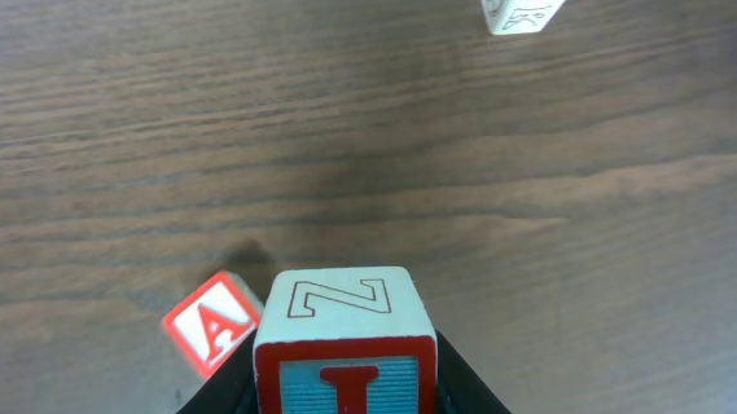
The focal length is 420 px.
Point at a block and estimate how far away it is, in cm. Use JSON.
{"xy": [345, 339], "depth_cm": 6.8}
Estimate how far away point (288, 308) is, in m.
0.078
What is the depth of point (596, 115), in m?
0.223
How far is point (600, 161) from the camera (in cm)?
21.7
